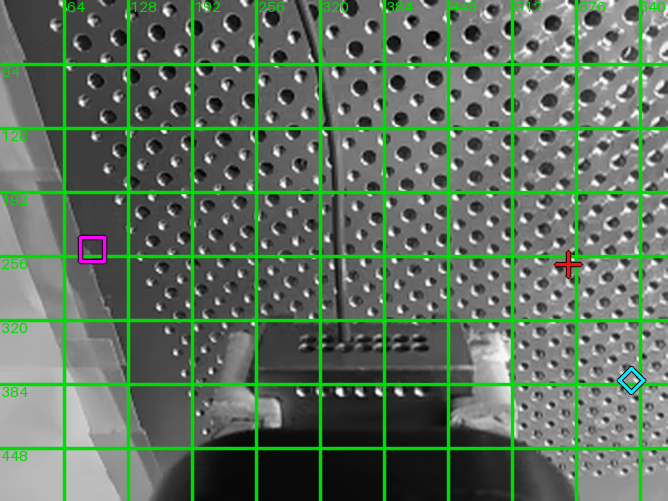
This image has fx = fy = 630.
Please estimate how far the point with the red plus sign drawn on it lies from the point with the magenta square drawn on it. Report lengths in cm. roughly 29.9cm
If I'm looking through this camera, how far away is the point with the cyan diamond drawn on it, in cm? roughly 43.8cm
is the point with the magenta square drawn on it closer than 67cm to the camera yes
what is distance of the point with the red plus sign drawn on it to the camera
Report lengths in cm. roughly 39.1cm
